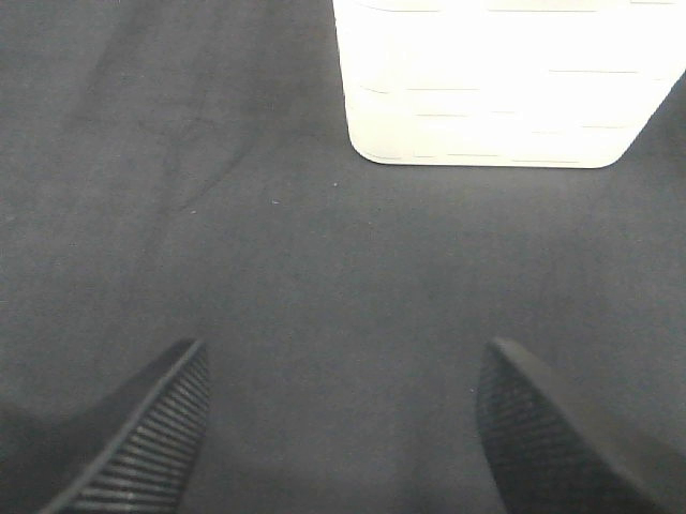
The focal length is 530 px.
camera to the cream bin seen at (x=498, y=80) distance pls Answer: 0.341 metres
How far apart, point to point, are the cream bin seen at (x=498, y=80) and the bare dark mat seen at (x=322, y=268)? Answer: 0.169 metres
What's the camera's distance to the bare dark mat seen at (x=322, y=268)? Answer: 0.376 metres
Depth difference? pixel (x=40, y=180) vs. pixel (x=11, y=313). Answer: 0.063 metres
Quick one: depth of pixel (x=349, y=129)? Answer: 0.419 metres
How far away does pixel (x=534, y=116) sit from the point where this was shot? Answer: 0.368 metres
